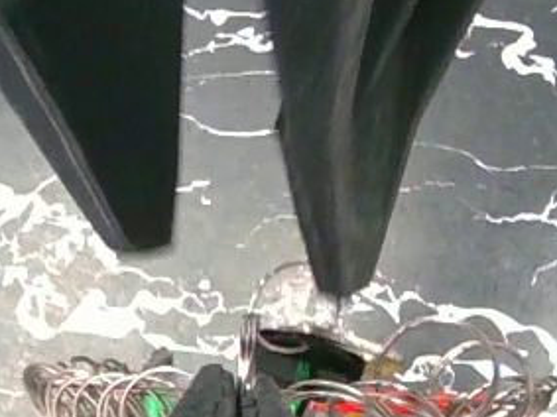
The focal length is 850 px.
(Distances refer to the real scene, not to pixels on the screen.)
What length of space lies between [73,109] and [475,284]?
0.216m

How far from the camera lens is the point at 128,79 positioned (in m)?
0.131

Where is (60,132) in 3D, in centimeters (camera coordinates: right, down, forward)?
(-3.1, -1.0, 12.0)

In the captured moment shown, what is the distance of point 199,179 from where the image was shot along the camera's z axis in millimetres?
341

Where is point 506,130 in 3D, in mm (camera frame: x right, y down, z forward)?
(87, -29, 332)

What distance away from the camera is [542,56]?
0.345 metres

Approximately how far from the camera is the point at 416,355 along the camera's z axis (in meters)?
0.299

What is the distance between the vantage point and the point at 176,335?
31.4cm

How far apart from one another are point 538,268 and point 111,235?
20.9 cm

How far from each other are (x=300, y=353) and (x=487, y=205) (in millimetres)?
189

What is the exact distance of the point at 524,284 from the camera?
305 mm

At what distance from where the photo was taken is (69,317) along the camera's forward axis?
0.323 meters

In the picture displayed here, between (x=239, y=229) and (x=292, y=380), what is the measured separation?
0.610 feet

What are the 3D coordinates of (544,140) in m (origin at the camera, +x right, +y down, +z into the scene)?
(0.100, -0.025, 0.329)

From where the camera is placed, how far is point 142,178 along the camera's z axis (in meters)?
0.138

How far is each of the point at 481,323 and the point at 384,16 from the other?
0.217m

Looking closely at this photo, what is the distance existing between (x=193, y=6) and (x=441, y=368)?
0.192 metres

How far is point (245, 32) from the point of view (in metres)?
0.369
